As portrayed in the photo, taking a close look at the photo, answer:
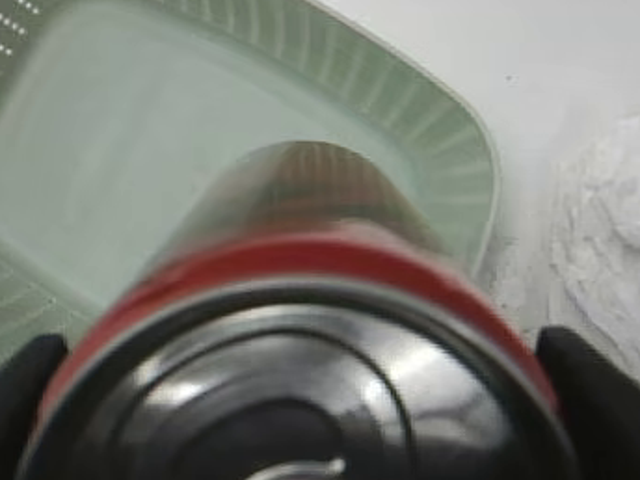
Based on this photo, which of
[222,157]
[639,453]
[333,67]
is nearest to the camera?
[639,453]

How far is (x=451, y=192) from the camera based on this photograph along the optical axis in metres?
0.330

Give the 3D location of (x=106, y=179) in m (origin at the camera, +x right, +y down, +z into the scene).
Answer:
(-0.088, -0.025, 0.375)

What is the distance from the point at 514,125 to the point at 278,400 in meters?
0.294

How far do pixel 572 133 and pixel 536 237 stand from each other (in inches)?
1.73

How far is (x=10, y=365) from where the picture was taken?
4.24 inches

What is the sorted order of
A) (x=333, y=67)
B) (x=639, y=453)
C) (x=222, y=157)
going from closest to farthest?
(x=639, y=453), (x=333, y=67), (x=222, y=157)

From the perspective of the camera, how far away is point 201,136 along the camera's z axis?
372 millimetres

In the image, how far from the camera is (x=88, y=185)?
0.376m

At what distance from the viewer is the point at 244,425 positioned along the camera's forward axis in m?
0.090

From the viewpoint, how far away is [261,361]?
0.297ft

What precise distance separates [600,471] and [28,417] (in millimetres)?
60

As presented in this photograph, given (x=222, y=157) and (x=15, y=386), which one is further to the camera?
(x=222, y=157)

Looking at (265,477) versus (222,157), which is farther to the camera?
(222,157)

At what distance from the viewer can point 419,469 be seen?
9.2 centimetres

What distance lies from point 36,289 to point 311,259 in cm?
29.8

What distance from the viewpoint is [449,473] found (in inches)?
3.62

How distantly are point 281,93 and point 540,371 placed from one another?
282 millimetres

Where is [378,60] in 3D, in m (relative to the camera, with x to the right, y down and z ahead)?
(0.019, -0.059, 0.298)

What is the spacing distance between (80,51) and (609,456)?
32.6cm

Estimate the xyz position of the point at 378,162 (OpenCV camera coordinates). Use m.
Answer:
(0.024, -0.031, 0.365)

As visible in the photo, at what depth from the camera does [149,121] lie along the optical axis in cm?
37.4
